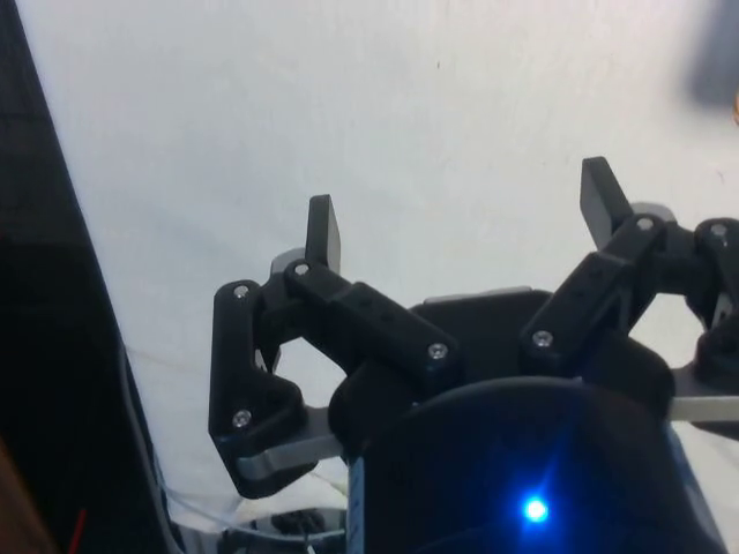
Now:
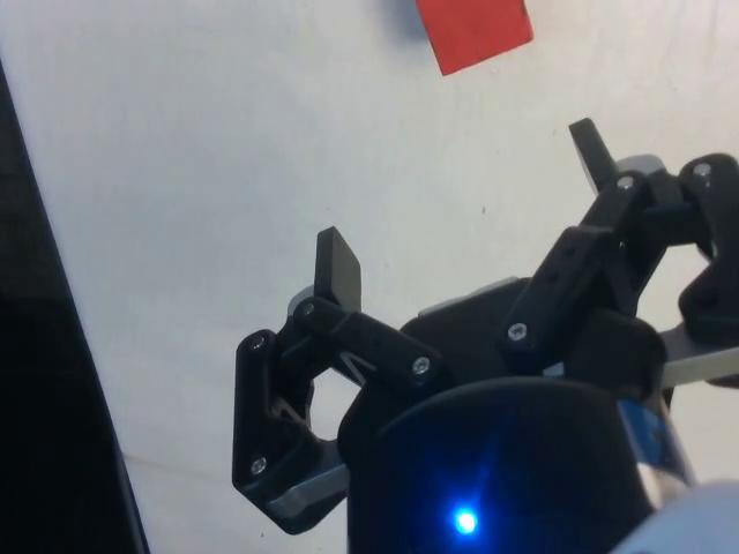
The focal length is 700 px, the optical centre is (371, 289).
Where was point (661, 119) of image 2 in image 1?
out of view
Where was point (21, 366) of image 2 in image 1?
[32, 308]
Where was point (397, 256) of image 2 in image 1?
[363, 118]
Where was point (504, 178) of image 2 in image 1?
[455, 32]
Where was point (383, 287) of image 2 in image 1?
[352, 151]
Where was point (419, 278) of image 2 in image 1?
[384, 141]
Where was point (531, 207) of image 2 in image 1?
[483, 62]
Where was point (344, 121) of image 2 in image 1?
out of view
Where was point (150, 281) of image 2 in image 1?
[137, 148]
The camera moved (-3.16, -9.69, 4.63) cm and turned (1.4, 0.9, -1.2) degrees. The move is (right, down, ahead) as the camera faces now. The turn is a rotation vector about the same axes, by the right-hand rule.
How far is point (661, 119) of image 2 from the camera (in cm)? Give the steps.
Same point in image 1: out of view, so can't triangulate
Estimated depth ≈ 43.7 cm
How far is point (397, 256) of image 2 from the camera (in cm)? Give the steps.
Same point in image 1: (363, 118)
Lens distortion: small
Corrected for the turn = (363, 118) rotated by (-1.4, -0.9, 1.2) degrees = (355, 136)
Parallax in y = 136 − 256 = -120 px
Pixels from centre = 136 − 289 = -153 px
Depth = (focal length × move down − pixels from centre × move ahead) ÷ parallax = (700 × (-9.69) − (-153) × 4.63) ÷ (-120) = (-6783 − (-708.39)) ÷ (-120) = -6074.61 ÷ (-120) = 50.6 cm
